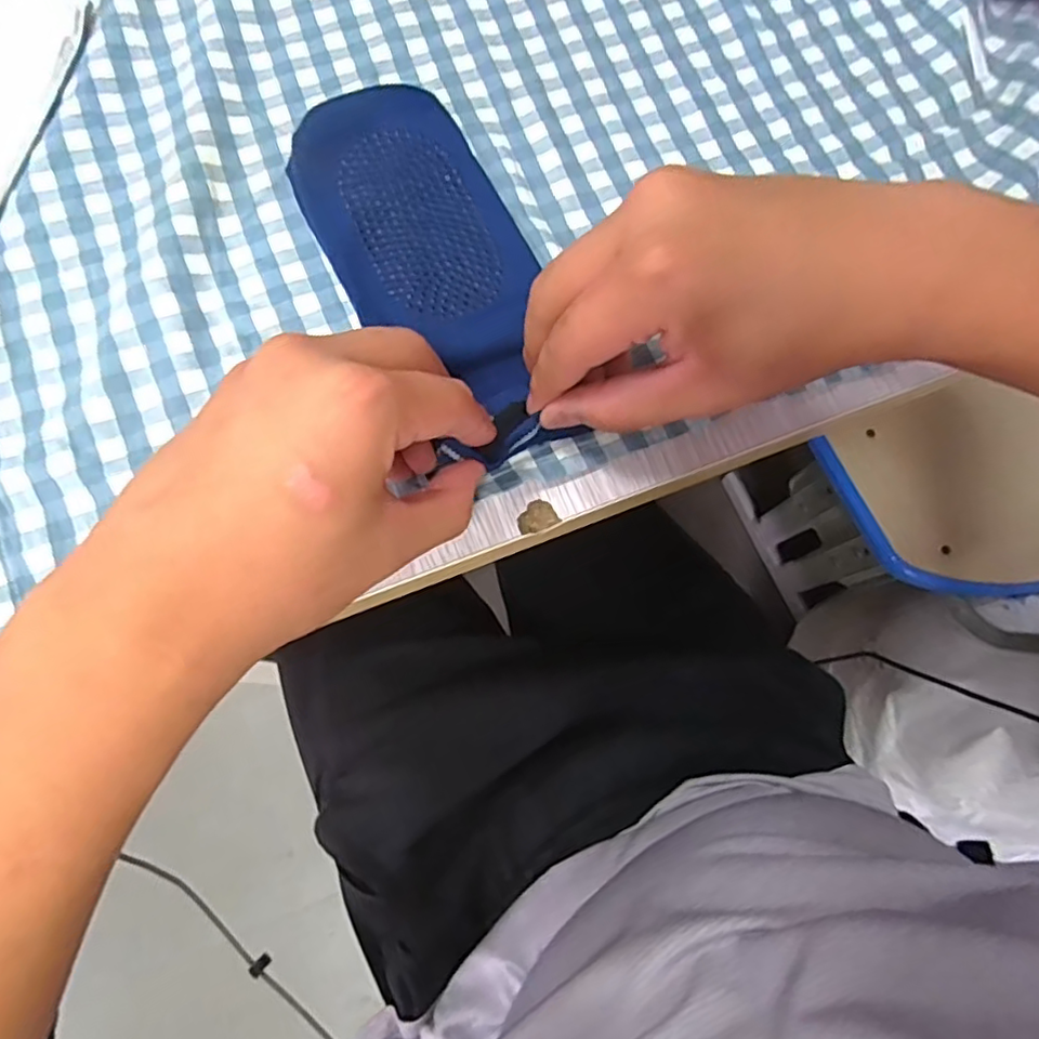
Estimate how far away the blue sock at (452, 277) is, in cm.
29.7
